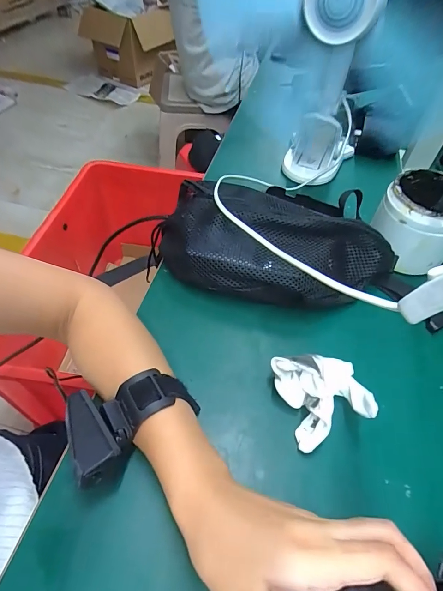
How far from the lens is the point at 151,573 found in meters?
0.251

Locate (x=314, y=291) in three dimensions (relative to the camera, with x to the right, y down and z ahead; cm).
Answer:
(9.3, -0.4, 35.0)

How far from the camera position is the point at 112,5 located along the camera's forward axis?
164.0 centimetres

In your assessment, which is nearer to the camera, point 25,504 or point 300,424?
point 300,424

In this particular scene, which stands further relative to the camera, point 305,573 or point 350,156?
point 350,156

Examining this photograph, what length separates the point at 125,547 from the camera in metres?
0.259

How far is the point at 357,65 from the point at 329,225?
37.4 cm

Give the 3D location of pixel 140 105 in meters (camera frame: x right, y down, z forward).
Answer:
(-0.424, -0.997, 1.825)

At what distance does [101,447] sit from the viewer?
0.803 ft

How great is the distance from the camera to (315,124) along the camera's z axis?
515mm

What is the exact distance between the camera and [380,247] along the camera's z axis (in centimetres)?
38.1

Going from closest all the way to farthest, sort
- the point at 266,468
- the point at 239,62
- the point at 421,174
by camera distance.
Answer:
the point at 266,468 → the point at 421,174 → the point at 239,62

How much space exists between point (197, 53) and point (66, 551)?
119.6 centimetres

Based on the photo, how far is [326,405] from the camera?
11.50 inches

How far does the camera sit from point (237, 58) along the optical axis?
92.4 centimetres

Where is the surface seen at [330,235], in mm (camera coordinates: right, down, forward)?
(118, -65, 380)

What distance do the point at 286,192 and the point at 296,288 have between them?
19.1cm

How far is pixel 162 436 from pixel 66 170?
164.0 centimetres

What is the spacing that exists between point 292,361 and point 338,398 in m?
0.059

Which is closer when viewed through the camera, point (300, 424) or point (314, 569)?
point (314, 569)

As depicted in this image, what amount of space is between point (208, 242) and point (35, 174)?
159.1 cm

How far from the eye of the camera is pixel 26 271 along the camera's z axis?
0.962 feet

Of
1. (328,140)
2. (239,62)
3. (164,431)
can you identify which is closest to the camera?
(164,431)
